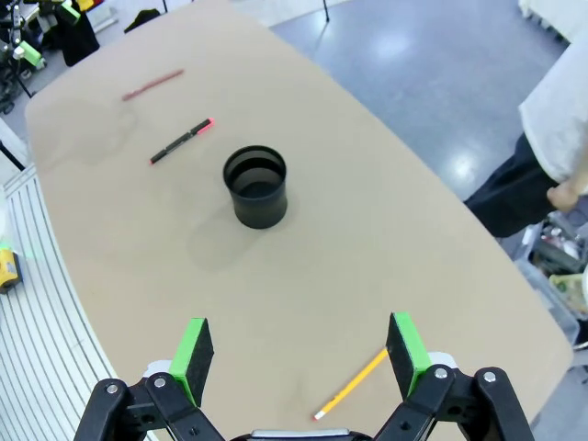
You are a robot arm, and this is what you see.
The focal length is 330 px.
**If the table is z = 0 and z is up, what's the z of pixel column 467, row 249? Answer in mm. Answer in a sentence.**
Measured up from the table, pixel column 467, row 249 is at 0 millimeters.

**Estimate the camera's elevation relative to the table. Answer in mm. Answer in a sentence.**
The camera is 462 millimeters above the table.

